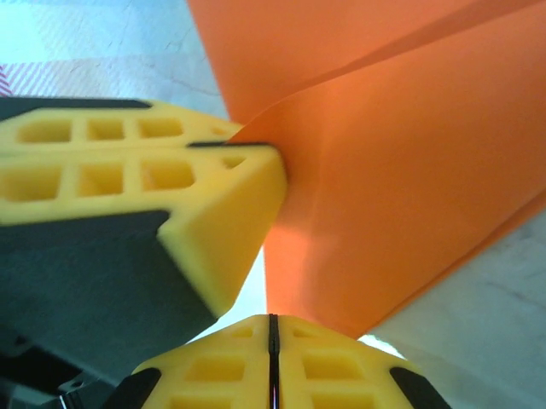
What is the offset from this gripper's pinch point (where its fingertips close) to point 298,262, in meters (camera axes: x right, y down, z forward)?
(0.007, -0.019, 0.004)

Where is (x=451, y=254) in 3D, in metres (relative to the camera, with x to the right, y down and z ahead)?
(0.034, 0.009, 0.062)

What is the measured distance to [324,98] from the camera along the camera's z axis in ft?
0.23

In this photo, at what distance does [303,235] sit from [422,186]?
0.04 meters

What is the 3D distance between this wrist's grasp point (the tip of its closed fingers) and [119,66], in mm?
137

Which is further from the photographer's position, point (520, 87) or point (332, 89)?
point (332, 89)

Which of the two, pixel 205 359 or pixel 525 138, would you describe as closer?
pixel 525 138

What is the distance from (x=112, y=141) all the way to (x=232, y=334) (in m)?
0.05

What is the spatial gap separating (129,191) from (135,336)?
32mm

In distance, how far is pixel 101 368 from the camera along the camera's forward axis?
0.07 m

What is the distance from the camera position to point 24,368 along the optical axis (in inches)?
3.14

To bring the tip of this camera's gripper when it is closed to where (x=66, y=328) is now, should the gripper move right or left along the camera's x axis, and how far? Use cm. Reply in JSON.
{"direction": "left", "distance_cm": 4.0}

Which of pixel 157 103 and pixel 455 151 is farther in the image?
pixel 157 103

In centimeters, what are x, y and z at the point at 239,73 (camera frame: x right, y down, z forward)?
(-0.8, -3.5, 8.8)

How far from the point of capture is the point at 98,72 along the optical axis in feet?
0.59

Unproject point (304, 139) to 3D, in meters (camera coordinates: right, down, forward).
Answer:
(0.008, -0.015, 0.078)

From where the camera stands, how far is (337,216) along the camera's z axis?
0.260 feet

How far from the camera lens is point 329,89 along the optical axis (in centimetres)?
6.9

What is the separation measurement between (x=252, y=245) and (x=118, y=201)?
33 millimetres

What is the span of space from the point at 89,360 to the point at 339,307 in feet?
0.20

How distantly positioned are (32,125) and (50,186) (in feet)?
0.06

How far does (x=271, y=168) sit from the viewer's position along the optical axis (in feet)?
0.26

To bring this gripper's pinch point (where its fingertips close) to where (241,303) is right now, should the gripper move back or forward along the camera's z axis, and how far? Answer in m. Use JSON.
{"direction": "forward", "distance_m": 0.046}

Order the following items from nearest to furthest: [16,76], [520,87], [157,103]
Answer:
1. [520,87]
2. [157,103]
3. [16,76]

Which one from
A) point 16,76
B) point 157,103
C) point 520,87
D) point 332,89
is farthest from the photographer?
point 16,76

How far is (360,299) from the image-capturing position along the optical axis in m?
0.08

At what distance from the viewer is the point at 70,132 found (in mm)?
78
